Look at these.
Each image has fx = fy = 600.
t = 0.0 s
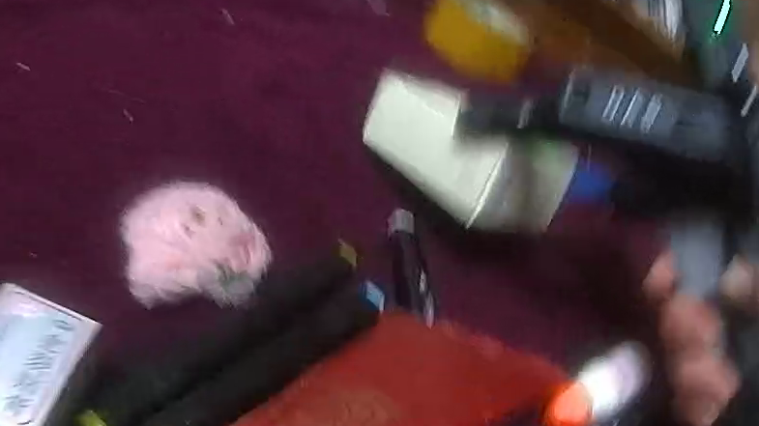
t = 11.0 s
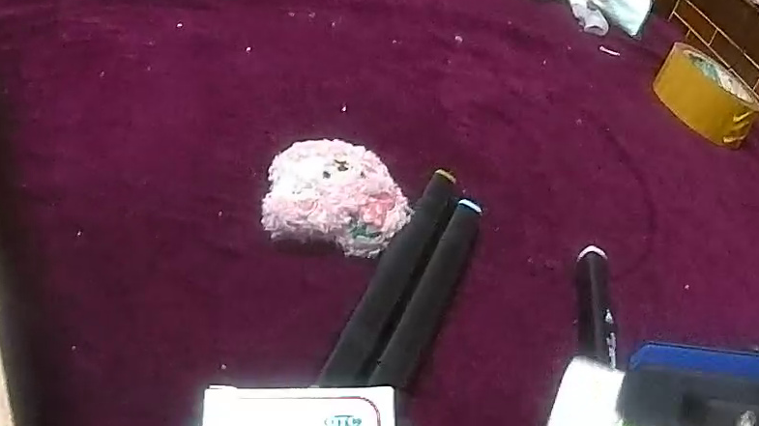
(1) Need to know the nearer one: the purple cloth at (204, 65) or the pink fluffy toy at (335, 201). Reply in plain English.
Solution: That's the pink fluffy toy.
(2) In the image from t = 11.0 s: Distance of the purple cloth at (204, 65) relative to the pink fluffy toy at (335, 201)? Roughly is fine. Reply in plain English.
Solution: Roughly 15 cm in a straight line.
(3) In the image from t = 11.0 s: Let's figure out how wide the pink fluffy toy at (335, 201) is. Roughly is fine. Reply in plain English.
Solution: About 6 cm across.
